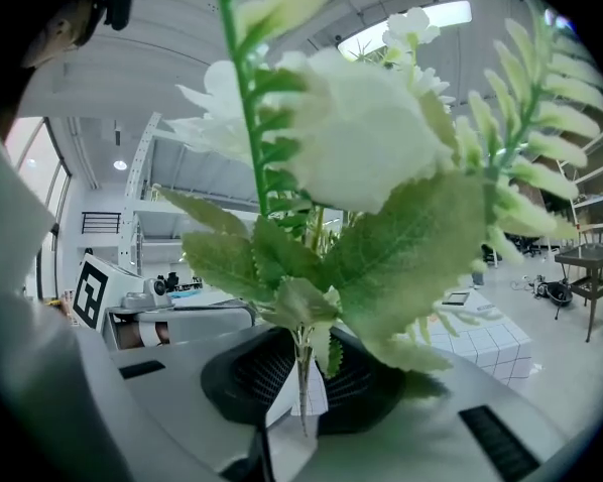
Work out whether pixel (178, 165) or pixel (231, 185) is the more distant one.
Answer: pixel (231, 185)
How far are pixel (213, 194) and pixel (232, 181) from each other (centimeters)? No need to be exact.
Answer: 27 cm
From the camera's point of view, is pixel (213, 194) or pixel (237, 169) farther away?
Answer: pixel (213, 194)
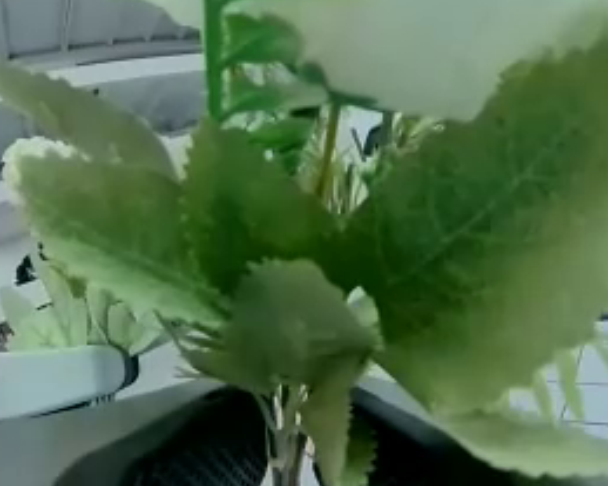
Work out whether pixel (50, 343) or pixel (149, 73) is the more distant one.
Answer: pixel (149, 73)
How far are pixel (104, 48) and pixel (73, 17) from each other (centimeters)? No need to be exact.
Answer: 24 cm
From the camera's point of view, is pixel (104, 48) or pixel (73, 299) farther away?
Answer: pixel (104, 48)
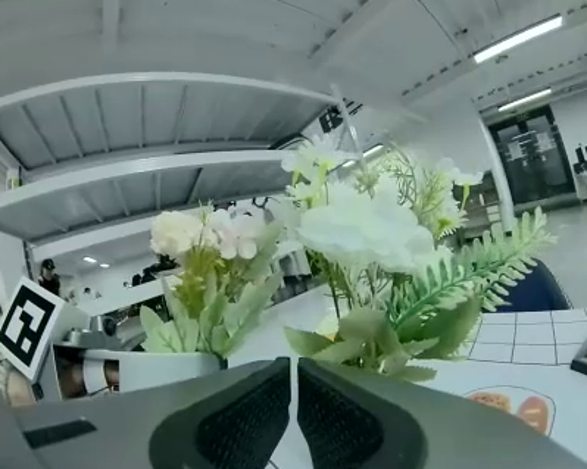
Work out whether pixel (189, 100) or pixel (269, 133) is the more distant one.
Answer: pixel (269, 133)
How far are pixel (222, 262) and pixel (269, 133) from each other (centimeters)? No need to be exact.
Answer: 160 cm
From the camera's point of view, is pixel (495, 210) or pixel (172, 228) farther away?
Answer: pixel (495, 210)
